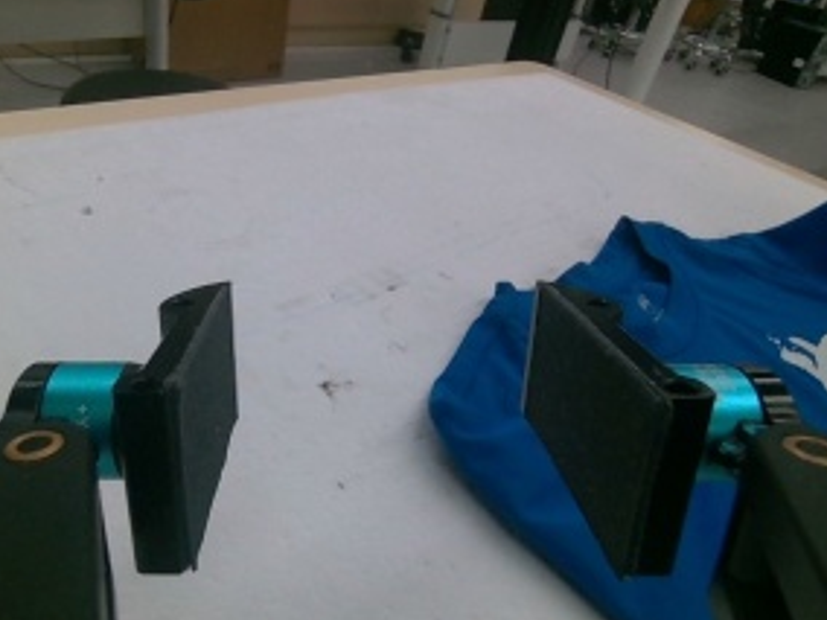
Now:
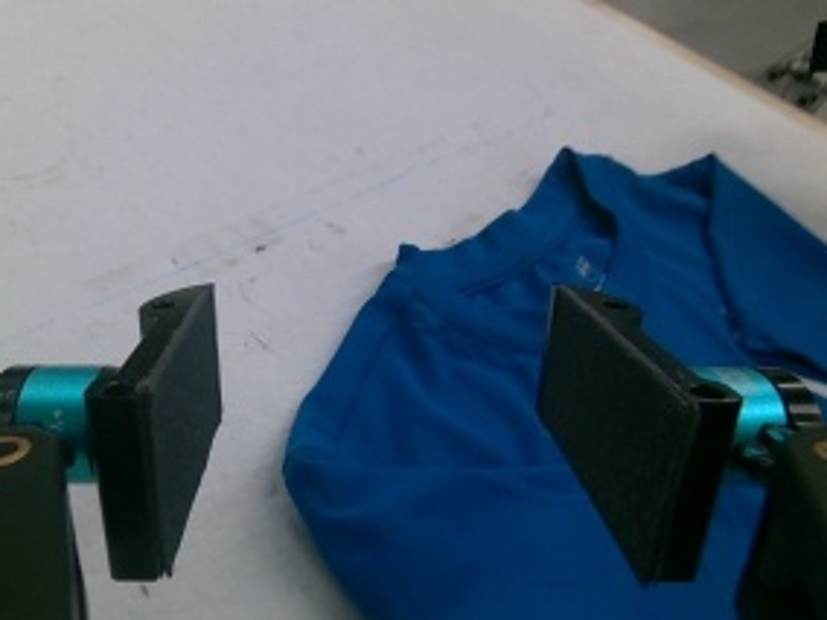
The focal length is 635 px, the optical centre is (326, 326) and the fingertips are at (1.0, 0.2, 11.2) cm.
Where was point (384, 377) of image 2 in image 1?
[492, 368]
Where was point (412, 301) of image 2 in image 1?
[508, 318]
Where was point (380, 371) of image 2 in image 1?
[488, 365]
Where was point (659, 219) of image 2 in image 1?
[709, 270]
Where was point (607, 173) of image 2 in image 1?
[661, 235]
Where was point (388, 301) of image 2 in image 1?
[491, 318]
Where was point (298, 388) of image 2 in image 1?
[431, 374]
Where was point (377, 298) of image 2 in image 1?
[482, 317]
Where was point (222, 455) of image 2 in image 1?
[378, 414]
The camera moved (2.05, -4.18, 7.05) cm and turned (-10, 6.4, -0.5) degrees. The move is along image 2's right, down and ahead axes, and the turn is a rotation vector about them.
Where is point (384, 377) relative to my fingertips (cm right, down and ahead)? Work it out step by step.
In image 1: (492, 368)
Lens distortion: small
With the camera's turn undone = (492, 368) rotated by (10, -6.4, 0.5) degrees = (418, 258)
Parallax in y = 258 - 377 = -119 px
Pixels from centre = 258 - 326 = -68 px
Depth = (focal length · move down - pixels from centre · move ahead) / parallax = (635 · (-4.18) - (-68) · 7.05) / (-119) = (-2654.3 - (-479.4)) / (-119) = -2174.9 / (-119) = 18.3 cm
Right of the camera = (x - centre x) · depth / focal length = (384 - 326) · 18.3 / 635 = 1.7 cm
Down from the camera = (y - centre y) · depth / focal length = (377 - 326) · 18.3 / 635 = 1.5 cm
From the fingertips = (right, down, depth) - fingertips = (1.7, 1.5, 18.3) - (1.0, 0.2, 11.2) = (0.7, 1.3, 7.1) cm
Between the fingers? no
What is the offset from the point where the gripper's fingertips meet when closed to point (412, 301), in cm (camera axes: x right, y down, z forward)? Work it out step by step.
In image 1: (508, 318)
Lens distortion: small
With the camera's turn undone = (508, 318) rotated by (10, -6.4, 0.5) degrees = (436, 209)
Parallax in y = 209 - 301 = -92 px
Pixels from centre = 209 - 326 = -117 px
Depth = (focal length · move down - pixels from centre · move ahead) / parallax = (635 · (-4.18) - (-117) · 7.05) / (-92) = (-2654.3 - (-824.85)) / (-92) = -1829.45 / (-92) = 19.9 cm
Right of the camera = (x - centre x) · depth / focal length = (412 - 326) · 19.9 / 635 = 2.7 cm
Down from the camera = (y - centre y) · depth / focal length = (301 - 326) · 19.9 / 635 = -0.8 cm
From the fingertips = (right, down, depth) - fingertips = (2.7, -0.8, 19.9) - (1.0, 0.2, 11.2) = (1.7, -1.0, 8.7) cm
Between the fingers? no
